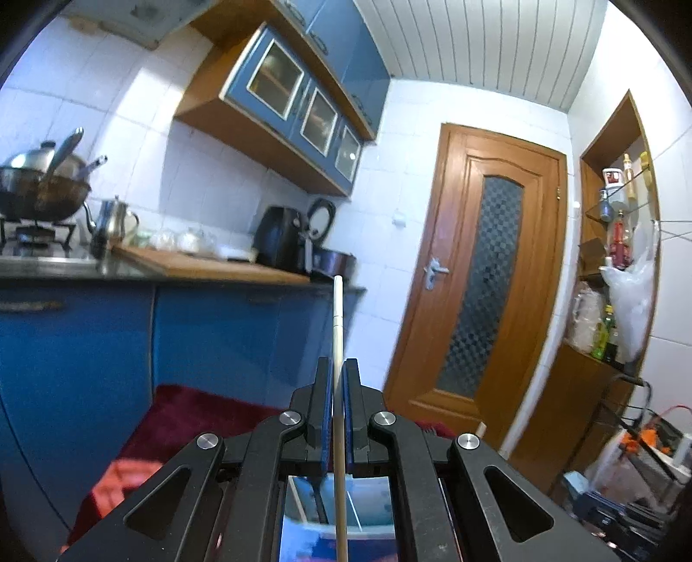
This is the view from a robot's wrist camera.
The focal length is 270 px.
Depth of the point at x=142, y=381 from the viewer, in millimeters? Close to 434 mm.
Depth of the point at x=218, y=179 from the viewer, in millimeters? Close to 1028 mm.
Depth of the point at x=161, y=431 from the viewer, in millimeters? Close to 284 mm.
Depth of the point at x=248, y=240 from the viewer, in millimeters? Close to 1330 mm.
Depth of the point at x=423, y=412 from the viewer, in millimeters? Close to 1418 mm.
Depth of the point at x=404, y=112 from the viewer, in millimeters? Close to 1456 mm.
